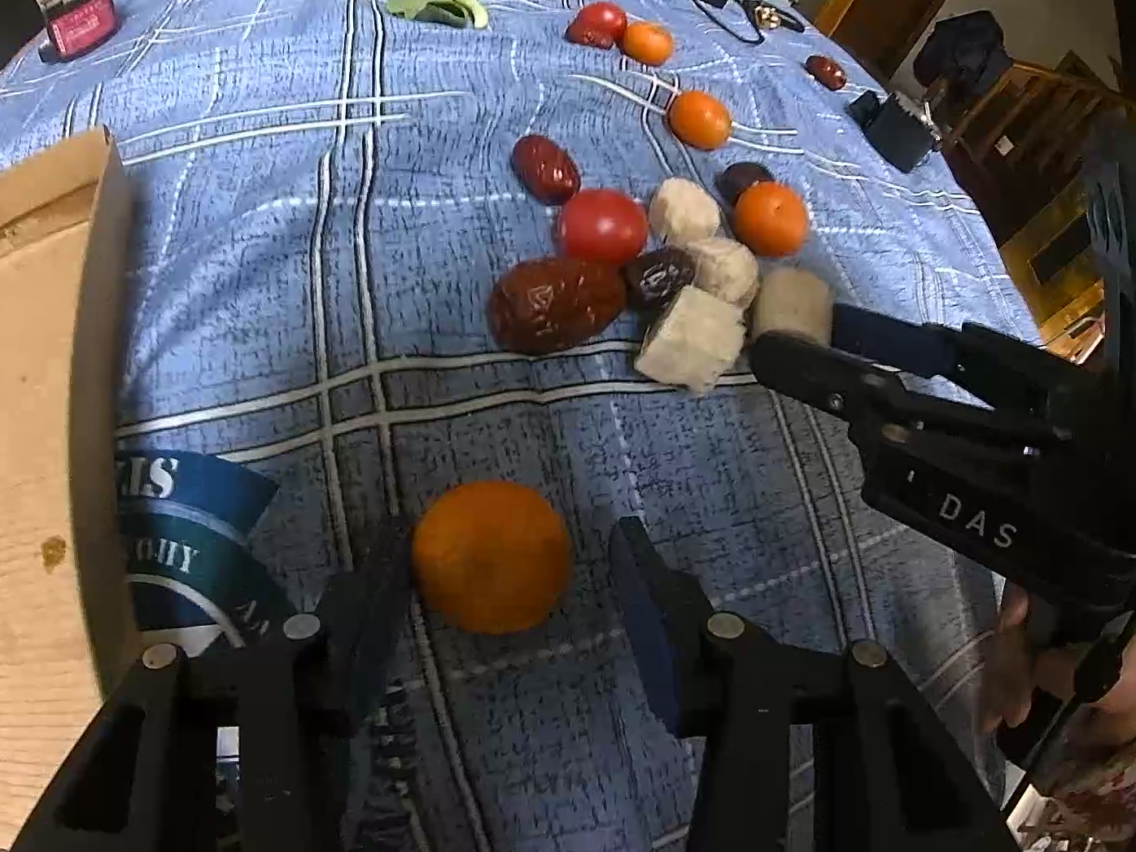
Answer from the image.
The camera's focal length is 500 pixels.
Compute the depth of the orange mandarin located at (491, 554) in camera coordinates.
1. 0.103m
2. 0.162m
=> 1.
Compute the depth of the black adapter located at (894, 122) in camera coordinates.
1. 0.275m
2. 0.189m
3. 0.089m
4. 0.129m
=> 1.
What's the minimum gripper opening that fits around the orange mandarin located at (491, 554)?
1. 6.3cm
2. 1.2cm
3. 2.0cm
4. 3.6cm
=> 4.
